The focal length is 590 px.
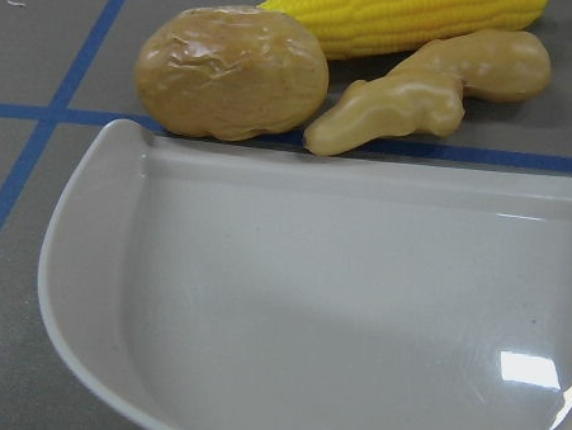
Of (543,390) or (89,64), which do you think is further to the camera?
(89,64)

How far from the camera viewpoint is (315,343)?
0.228 metres

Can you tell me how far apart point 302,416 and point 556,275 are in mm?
121

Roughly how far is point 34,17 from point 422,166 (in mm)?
253

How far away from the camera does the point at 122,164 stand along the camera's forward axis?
0.909 feet

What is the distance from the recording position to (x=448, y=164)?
0.933 feet

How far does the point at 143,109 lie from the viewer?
31.4cm

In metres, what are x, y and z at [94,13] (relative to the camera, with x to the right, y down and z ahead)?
(-0.117, -0.123, 0.368)

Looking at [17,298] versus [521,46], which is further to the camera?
[521,46]

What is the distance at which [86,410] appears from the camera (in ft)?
0.711

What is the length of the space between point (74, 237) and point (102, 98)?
107 mm

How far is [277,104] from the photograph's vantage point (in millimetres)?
270

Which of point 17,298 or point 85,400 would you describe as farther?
point 17,298

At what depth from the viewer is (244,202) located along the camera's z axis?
271 millimetres

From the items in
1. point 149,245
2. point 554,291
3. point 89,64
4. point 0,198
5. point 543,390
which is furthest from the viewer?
point 89,64

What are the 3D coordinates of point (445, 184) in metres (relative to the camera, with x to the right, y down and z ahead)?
(0.074, -0.014, 0.270)

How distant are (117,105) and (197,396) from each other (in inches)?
6.62

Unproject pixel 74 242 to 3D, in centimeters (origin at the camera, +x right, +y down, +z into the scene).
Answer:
(-8.5, 1.1, 24.0)

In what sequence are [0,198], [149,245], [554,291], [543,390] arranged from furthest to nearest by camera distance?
[0,198] > [149,245] > [554,291] > [543,390]

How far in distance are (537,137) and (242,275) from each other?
0.165 m

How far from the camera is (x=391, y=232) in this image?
10.18 inches

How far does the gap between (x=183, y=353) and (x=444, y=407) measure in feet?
0.328

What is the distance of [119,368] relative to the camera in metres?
0.223
